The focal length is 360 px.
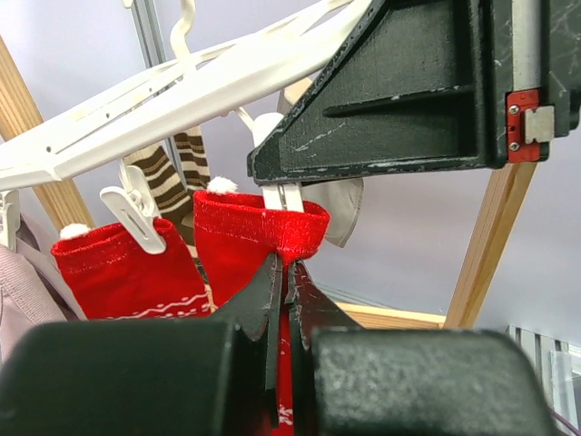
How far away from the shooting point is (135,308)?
0.237 m

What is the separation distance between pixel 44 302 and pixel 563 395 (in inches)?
27.14

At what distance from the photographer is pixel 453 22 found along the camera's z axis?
105 mm

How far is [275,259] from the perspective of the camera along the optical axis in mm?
137

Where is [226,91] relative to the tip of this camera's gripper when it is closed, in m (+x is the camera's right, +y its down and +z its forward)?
(-0.026, -0.075, 0.002)

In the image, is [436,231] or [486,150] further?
[436,231]

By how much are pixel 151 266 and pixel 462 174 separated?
18.92 inches

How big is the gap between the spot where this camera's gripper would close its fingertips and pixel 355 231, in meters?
0.560

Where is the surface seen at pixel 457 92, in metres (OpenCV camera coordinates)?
(0.050, -0.039, 0.107)

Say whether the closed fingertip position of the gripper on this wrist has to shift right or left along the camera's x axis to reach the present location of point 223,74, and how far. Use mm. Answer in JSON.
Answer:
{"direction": "left", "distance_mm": 28}

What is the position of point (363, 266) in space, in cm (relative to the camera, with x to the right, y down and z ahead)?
(14.8, 9.3, 72.9)

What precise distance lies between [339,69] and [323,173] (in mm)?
37

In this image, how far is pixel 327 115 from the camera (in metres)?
0.128

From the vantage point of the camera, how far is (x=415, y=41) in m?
0.112

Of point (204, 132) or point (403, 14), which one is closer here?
point (403, 14)

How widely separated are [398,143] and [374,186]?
1.697ft

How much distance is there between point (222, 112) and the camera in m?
0.159

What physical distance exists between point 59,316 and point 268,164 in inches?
11.25

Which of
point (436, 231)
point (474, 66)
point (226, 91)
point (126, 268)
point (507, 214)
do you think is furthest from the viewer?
point (436, 231)

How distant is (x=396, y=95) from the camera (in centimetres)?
11.6

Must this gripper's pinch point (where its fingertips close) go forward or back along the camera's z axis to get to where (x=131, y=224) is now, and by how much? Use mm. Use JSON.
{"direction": "forward", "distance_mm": 58}

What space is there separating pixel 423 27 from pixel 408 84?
0.017 metres

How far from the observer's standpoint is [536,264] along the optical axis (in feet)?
1.825

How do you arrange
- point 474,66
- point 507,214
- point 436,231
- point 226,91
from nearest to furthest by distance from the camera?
point 474,66, point 226,91, point 507,214, point 436,231

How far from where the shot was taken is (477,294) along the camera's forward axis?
0.376m

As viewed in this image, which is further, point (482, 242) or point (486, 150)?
point (482, 242)

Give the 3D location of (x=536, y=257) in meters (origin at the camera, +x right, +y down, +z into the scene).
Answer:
(0.385, 0.057, 0.549)
